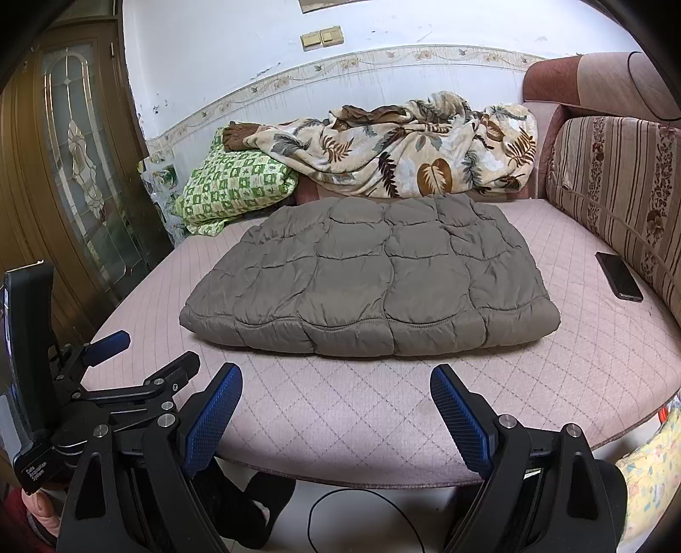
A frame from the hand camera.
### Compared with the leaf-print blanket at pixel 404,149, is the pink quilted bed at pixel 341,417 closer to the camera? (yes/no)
Yes

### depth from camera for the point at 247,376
~338 mm

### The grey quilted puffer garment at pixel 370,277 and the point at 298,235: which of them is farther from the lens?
The point at 298,235

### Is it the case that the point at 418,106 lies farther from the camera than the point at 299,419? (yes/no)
Yes

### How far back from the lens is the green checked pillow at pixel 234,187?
~782 mm

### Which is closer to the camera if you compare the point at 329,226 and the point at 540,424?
The point at 540,424

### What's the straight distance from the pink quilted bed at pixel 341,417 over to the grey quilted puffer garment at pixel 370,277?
~166 mm

